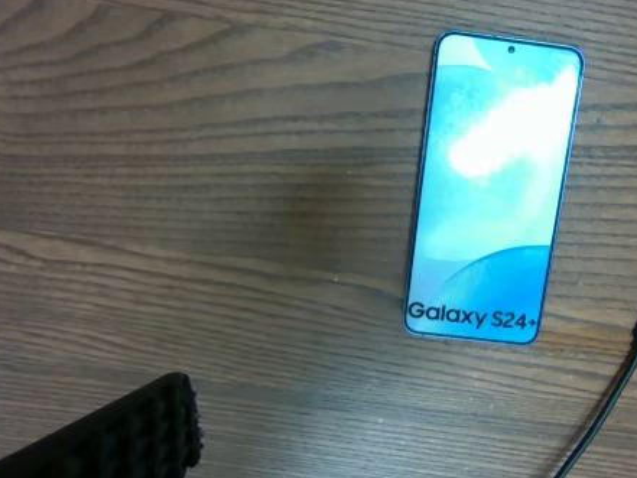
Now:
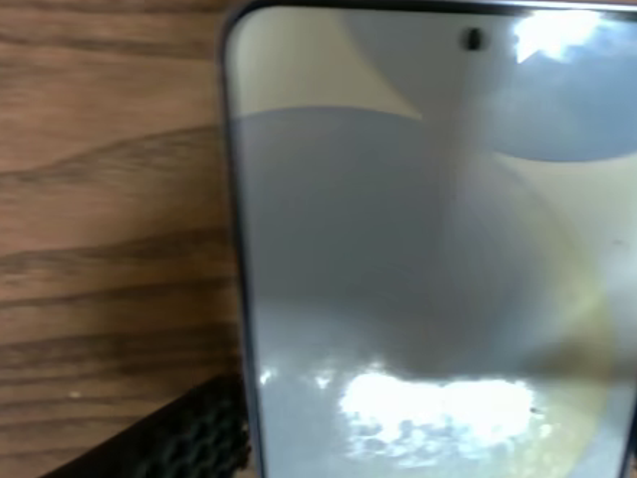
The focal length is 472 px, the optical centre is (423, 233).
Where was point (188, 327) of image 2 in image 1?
[399, 147]
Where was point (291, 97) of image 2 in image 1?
[459, 61]
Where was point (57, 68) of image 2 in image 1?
[379, 50]
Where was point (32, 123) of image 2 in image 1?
[366, 66]
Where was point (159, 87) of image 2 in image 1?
[410, 59]
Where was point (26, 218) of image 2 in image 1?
[353, 99]
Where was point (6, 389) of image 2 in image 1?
[324, 167]
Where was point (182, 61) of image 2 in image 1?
[419, 51]
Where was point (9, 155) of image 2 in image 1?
[355, 76]
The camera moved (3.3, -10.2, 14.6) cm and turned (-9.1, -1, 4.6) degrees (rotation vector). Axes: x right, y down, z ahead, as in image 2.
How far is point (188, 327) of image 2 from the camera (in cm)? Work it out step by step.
Match in image 1: (399, 147)
Lens distortion: small
Without the rotation = (399, 147) rotated by (9.1, 1, -4.6) degrees = (396, 69)
Parallax in y = 69 − 327 = -258 px
Pixels from centre = 69 − 233 = -164 px
Depth = (focal length × move down − pixels from centre × move ahead) / parallax = (472 × (-10.2) − (-164) × 14.6) / (-258) = (-4814.4 − (-2394.4)) / (-258) = -2420 / (-258) = 9.4 cm
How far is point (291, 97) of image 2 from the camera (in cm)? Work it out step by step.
Match in image 1: (459, 61)
Lens distortion: small
Without the rotation = (459, 61) rotated by (9.1, 1, -4.6) degrees = (452, -33)
Parallax in x = 452 − 291 = 161 px
Pixels from centre = 452 − 423 = 29 px
Depth = (focal length × move right − pixels from centre × move ahead) / parallax = (472 × 3.3 − 29 × 14.6) / 161 = (1557.6 − 423.4) / 161 = 1134.2 / 161 = 7.0 cm
